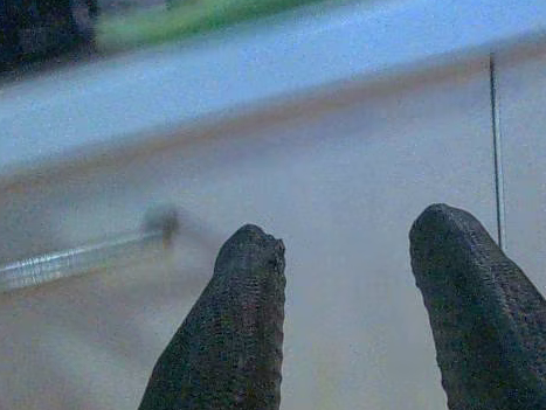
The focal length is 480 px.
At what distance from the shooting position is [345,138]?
0.262 meters

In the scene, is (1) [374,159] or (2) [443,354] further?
(1) [374,159]

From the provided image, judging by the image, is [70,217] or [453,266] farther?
[70,217]

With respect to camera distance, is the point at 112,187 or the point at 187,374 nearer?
the point at 187,374

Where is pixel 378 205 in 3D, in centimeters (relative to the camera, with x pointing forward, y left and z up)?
(28.3, -6.4, 0.0)

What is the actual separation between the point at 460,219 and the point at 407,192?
0.654ft

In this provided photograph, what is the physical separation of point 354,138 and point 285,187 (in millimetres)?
49

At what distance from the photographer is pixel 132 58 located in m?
0.247

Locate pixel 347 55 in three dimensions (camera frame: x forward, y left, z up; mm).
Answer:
(233, -37, 74)

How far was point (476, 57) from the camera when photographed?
0.775ft

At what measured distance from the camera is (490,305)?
0.212 feet

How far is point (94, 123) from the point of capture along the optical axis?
24.9 cm

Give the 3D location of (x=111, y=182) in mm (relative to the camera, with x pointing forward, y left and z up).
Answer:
(270, 88, 12)

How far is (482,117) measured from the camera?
0.257 metres

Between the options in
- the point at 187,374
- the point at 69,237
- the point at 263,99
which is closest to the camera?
the point at 187,374

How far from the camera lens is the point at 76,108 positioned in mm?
247

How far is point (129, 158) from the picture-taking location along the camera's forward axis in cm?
26.3

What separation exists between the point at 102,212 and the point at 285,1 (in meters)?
0.153

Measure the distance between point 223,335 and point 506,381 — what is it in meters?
0.039

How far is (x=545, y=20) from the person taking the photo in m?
0.224

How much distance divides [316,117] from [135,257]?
0.132 metres

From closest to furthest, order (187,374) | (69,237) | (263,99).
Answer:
(187,374), (263,99), (69,237)

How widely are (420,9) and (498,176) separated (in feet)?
0.371
